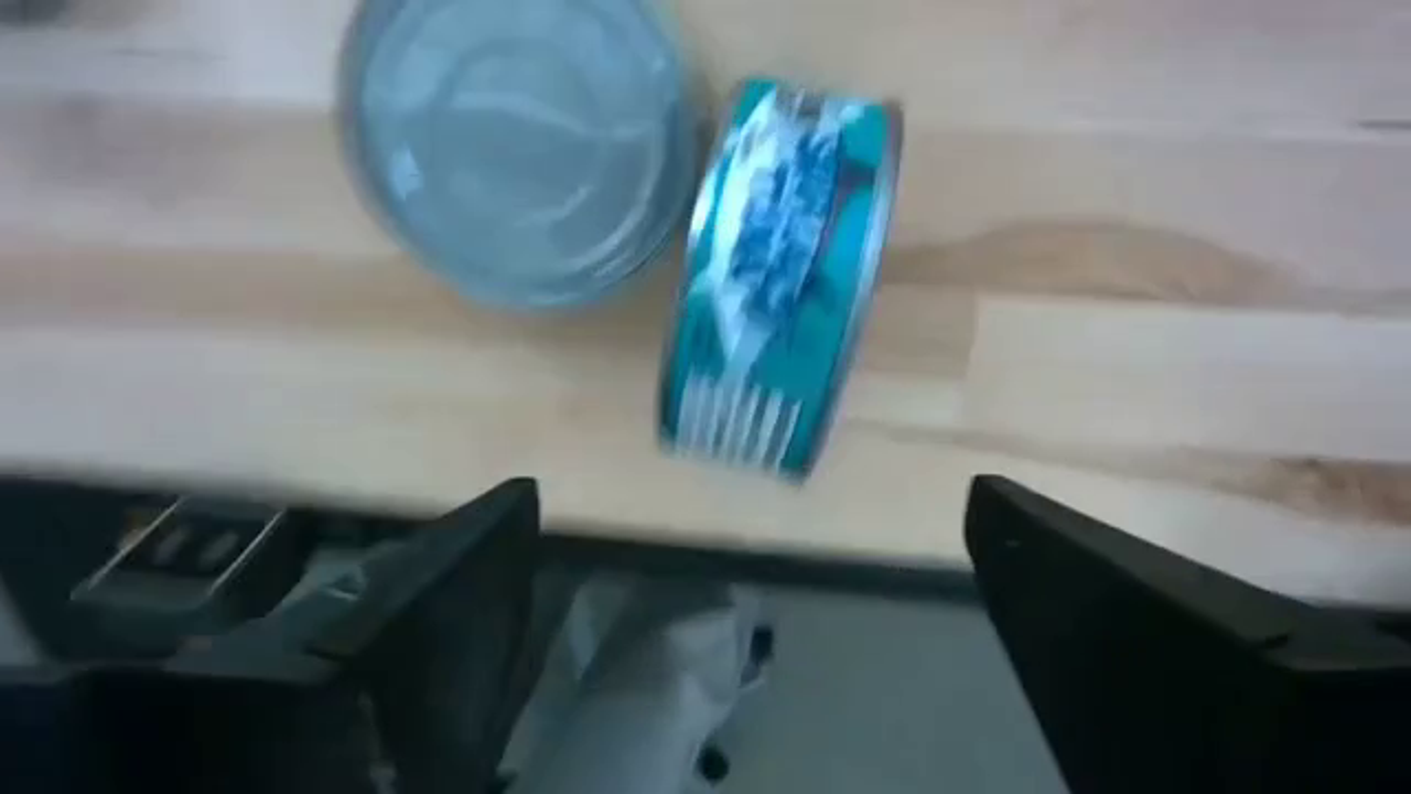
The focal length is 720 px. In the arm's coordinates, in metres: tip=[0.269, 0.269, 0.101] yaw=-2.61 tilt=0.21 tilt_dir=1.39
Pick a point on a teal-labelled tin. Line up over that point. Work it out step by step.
Teal-labelled tin: pixel (777, 279)
Going straight down, the gripper lands at: (779, 424)
Error right in the image ≈ -0.002 m
Error up in the image ≈ 0.027 m
Image right, in the arm's axes = (cos(yaw), sin(yaw)) = (cos(-2.61), sin(-2.61)) = (-0.862, -0.507)
Image up, in the arm's axes = (-sin(yaw), cos(yaw)) = (0.507, -0.862)
Move = error right × image right + error up × image up = -0.002 × (-0.862, -0.507) + 0.027 × (0.507, -0.862) = (0.015, -0.022) m
New position = tip + move = (0.269, 0.269) + (0.015, -0.022) = (0.284, 0.247) m
Length of the move = √(0.015² + (-0.022)²) = 0.027 m
Lined up before the move (within 0.02 m)? 0.027 ≥ 0.02, so no
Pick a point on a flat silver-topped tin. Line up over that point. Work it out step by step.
Flat silver-topped tin: pixel (512, 144)
Going straight down, the gripper lands at: (779, 424)
Error right in the image ≈ -0.066 m
Error up in the image ≈ 0.038 m
Image right, in the arm's axes = (cos(yaw), sin(yaw)) = (cos(-2.61), sin(-2.61)) = (-0.862, -0.507)
Image up, in the arm's axes = (-sin(yaw), cos(yaw)) = (0.507, -0.862)
Move = error right × image right + error up × image up = -0.066 × (-0.862, -0.507) + 0.038 × (0.507, -0.862) = (0.076, 0.001) m
New position = tip + move = (0.269, 0.269) + (0.076, 0.001) = (0.345, 0.270) m
Length of the move = √(0.076² + 0.001²) = 0.076 m
Lined up before the move (within 0.02 m)? 0.076 ≥ 0.02, so no
